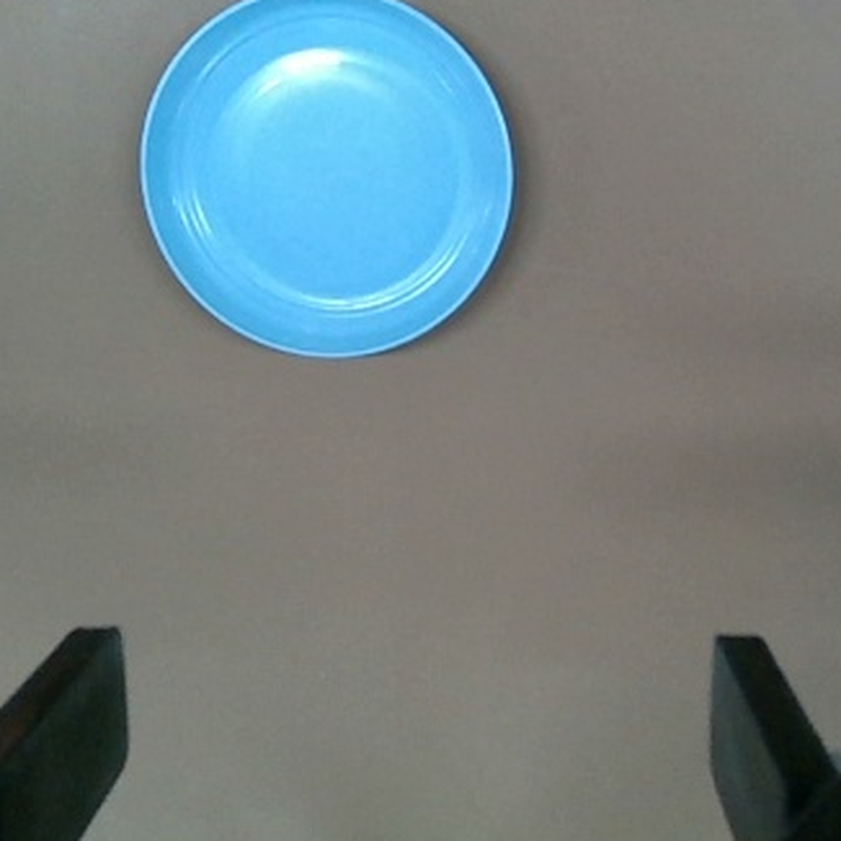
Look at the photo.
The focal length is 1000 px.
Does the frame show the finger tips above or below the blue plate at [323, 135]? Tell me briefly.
The finger tips appear below the blue plate at [323, 135] in the frame.
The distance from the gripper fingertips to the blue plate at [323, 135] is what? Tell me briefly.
The gap between the jaw tips and the blue plate at [323, 135] is about 41.6 centimeters.
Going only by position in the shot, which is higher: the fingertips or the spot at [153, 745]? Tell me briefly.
The fingertips are higher in the shot.
